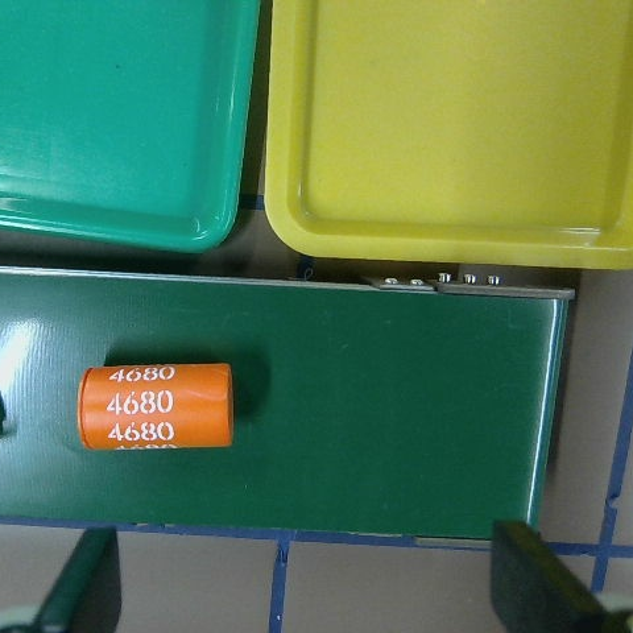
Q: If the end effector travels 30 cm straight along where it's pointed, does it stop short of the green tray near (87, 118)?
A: No
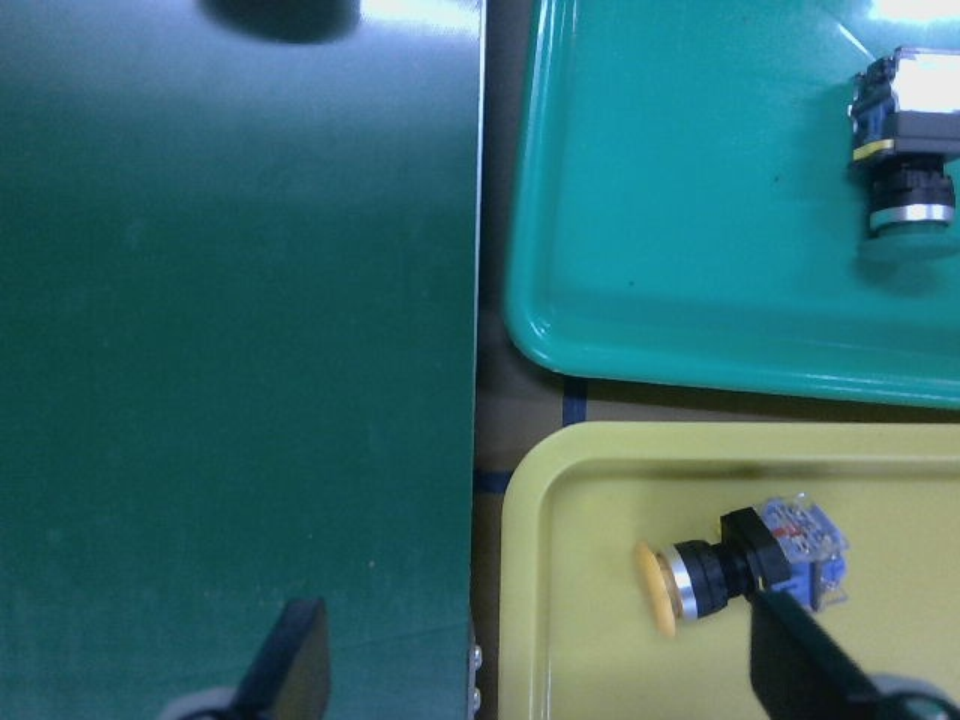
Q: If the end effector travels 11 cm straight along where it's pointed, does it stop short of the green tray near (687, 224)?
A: Yes
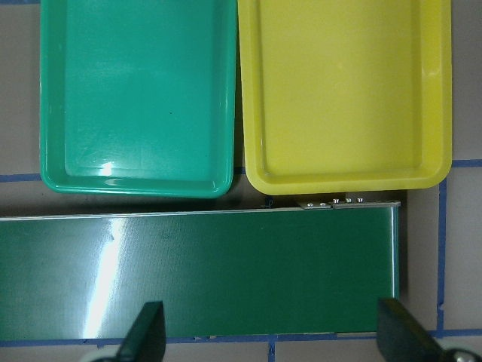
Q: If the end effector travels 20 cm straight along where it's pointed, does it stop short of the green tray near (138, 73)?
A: Yes
